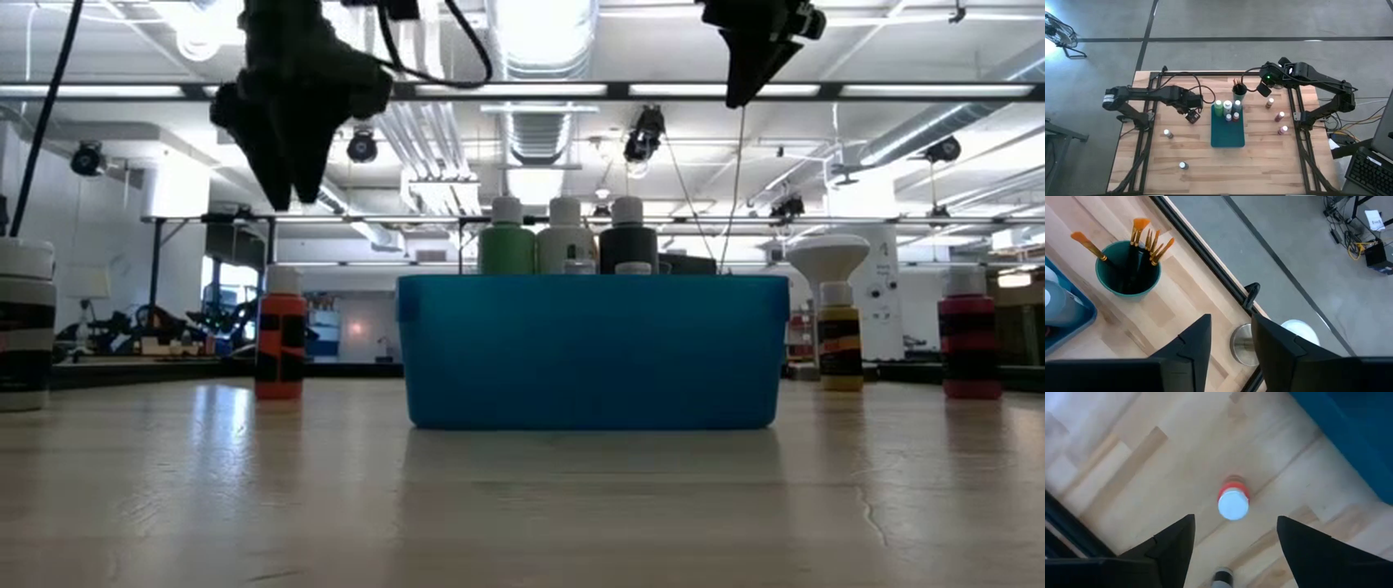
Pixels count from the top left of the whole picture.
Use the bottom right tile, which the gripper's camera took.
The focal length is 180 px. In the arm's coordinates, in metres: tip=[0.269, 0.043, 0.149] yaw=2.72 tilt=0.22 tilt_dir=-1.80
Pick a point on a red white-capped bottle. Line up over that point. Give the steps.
Red white-capped bottle: pixel (1234, 503)
Going straight down, the gripper lands at: (1234, 506)
Error right in the picture: about -0.001 m
Error up in the picture: about 0.002 m
Picture right, in the arm's axes = (cos(yaw), sin(yaw)) = (cos(2.72), sin(2.72)) = (-0.912, 0.409)
Picture up, in the arm's axes = (-sin(yaw), cos(yaw)) = (-0.409, -0.912)
Move = error right * picture right + error up * picture up = -0.001 * (-0.912, 0.409) + 0.002 * (-0.409, -0.912) = (0.000, -0.002) m
Goal = tip + move = (0.269, 0.043) + (0.000, -0.002) = (0.269, 0.041) m
Distance to move = sqrt(0.000^2 + (-0.002)^2) = 0.002 m
Lined up already (within 0.02 m)? 0.002 < 0.02, so yes
